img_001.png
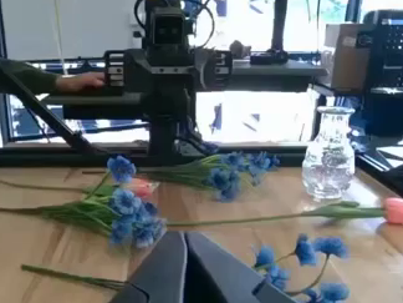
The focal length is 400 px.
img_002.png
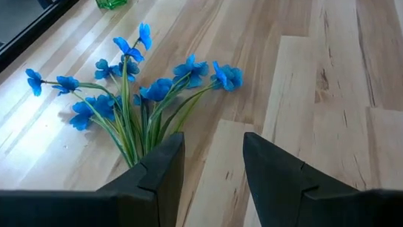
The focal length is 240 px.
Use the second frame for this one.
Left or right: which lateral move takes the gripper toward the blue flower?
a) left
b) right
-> a)
